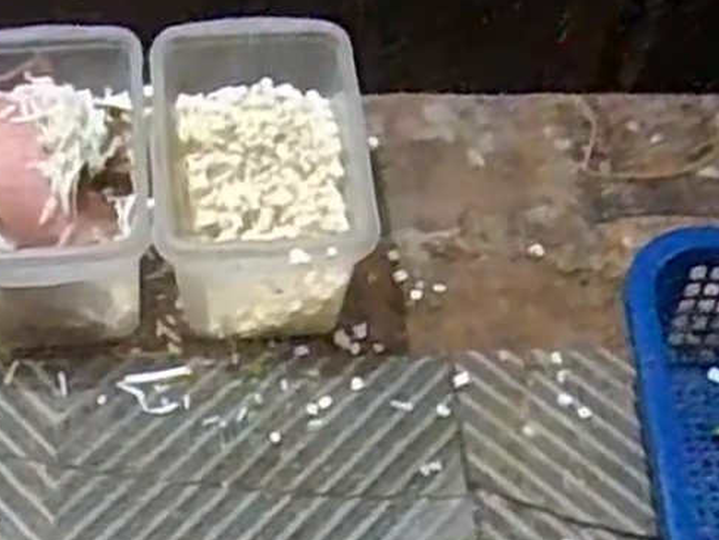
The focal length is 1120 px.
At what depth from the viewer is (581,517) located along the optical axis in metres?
0.54

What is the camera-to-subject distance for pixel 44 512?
51.7 centimetres

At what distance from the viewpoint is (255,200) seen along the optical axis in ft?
1.93

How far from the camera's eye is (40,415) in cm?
54.7

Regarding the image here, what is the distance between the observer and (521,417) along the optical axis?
0.57m

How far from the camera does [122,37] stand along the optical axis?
1.886ft

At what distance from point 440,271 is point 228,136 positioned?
0.14 meters

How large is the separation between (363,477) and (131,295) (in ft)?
0.49

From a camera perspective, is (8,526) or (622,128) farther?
(622,128)

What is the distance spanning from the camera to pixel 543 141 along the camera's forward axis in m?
0.69

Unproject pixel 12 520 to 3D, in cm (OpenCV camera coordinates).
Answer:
(-16.3, 11.8, 51.4)

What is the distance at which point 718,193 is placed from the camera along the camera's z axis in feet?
2.23

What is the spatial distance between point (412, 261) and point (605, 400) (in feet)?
0.42

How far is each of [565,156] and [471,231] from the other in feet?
0.27

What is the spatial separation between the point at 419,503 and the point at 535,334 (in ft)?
0.41

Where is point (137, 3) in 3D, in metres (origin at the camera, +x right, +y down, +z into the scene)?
(-0.257, -0.309, 1.293)

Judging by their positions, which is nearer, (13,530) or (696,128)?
(13,530)

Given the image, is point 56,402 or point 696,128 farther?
point 696,128

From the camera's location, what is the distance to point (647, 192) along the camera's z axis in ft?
2.23

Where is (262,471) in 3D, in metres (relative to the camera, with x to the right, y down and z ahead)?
(-0.047, 0.097, 0.538)

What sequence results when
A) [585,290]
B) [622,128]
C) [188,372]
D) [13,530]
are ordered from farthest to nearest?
[622,128]
[585,290]
[188,372]
[13,530]

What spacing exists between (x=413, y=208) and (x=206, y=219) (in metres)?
0.13

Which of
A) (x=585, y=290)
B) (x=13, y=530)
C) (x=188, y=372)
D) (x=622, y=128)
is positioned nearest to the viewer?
(x=13, y=530)
